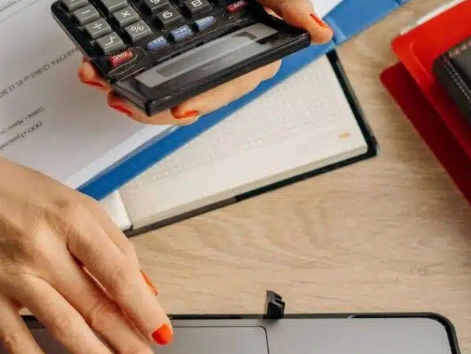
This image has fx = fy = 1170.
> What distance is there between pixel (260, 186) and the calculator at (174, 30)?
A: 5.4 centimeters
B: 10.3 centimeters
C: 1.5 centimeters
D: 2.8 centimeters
B
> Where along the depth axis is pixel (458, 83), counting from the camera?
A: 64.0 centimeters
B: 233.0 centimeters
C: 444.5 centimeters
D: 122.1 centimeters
A
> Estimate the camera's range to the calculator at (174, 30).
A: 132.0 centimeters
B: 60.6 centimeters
B
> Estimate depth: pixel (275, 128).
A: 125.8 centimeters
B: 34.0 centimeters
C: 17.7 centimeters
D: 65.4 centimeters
D
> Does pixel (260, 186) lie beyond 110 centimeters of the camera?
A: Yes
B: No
B
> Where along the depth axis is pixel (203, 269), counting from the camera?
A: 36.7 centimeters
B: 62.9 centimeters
B
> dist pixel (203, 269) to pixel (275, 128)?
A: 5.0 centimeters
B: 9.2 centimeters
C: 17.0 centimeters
B
